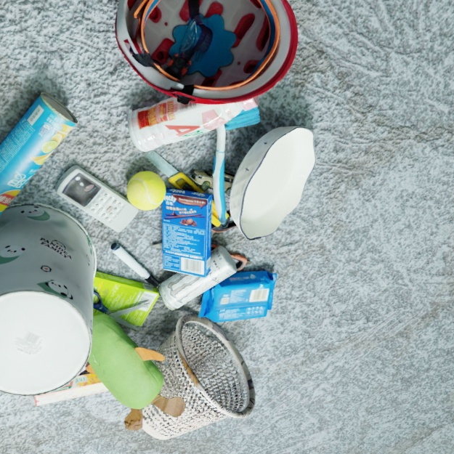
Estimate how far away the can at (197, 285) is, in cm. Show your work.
Endpoints: (162, 300), (232, 256)
Physical size ≈ 15.4 cm
Size in the image = √((232 - 162)² + (300 - 256)²) = 83 px
Focal length ≈ 670 px
Depth = focal length × physical size / size in the image = 670 × 15.4 / 83 = 124.3 cm
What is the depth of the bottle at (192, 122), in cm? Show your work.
Endpoints: (131, 138), (256, 99)
Physical size ≈ 20.0 cm
Size in the image = √((256 - 131)² + (138 - 99)²) = 131 px
Depth = focal length × physical size / size in the image = 670 × 20.0 / 131 = 102.3 cm
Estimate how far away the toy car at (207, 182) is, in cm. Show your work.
Endpoints: (190, 176), (232, 180)
Physical size ≈ 7.4 cm
Size in the image = √((232 - 190)² + (180 - 176)²) = 42 px
Depth = focal length × physical size / size in the image = 670 × 7.4 / 42 = 118.0 cm
